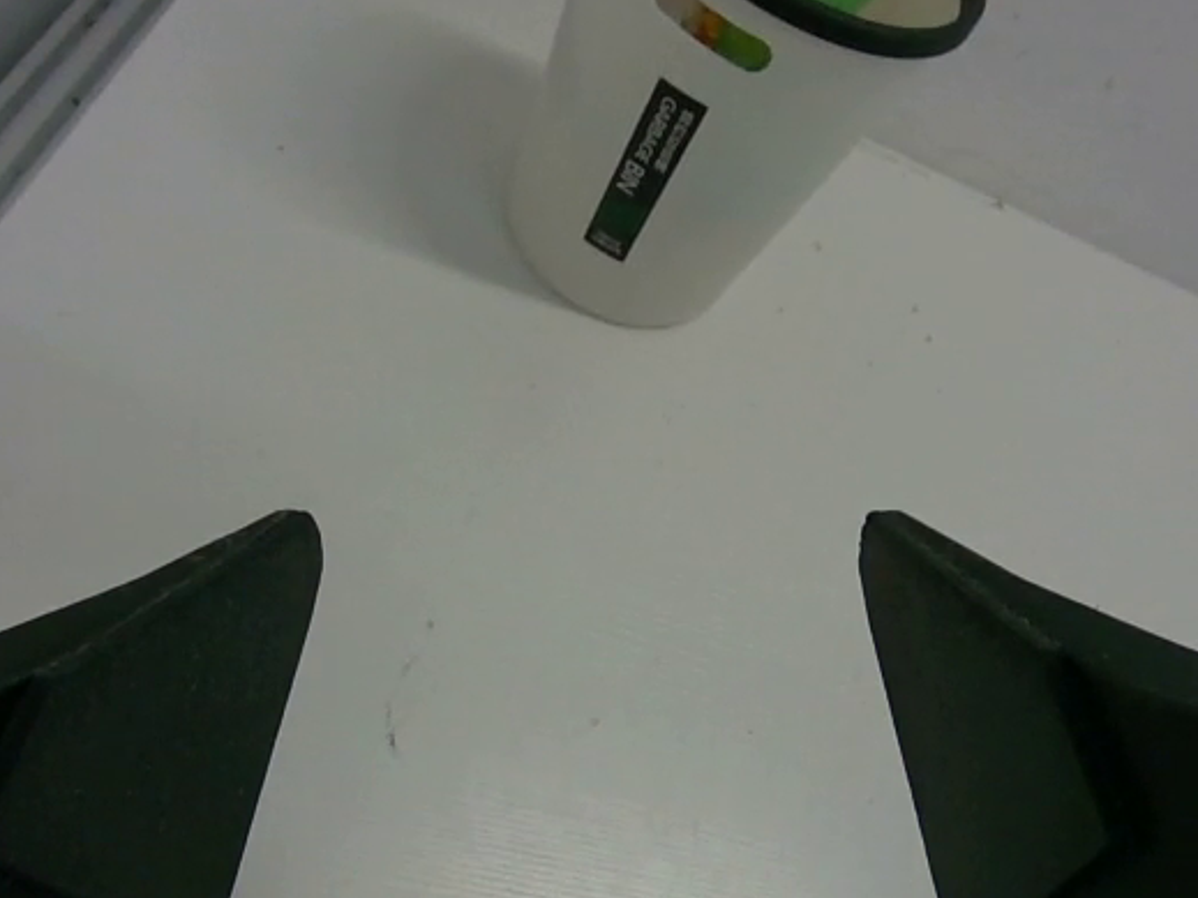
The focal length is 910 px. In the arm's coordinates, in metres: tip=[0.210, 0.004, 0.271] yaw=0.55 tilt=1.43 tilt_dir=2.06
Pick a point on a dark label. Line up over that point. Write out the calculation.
Dark label: pixel (670, 118)
Spot straight below the gripper: (363, 795)
Gap right in the picture ≈ 0.082 m
Gap up in the picture ≈ 0.277 m
Picture right, in the arm's axes = (cos(yaw), sin(yaw)) = (cos(0.55), sin(0.55)) = (0.853, 0.523)
Picture up, in the arm's axes = (-sin(yaw), cos(yaw)) = (-0.523, 0.853)
Move = gap right · picture right + gap up · picture up = 0.082 · (0.853, 0.523) + 0.277 · (-0.523, 0.853) = (-0.075, 0.279) m
Target = tip + move = (0.210, 0.004) + (-0.075, 0.279) = (0.135, 0.283) m
Distance to move = √((-0.075)² + 0.279²) = 0.289 m
Lined up to begin with (within 0.02 m)? 0.289 ≥ 0.02, so no
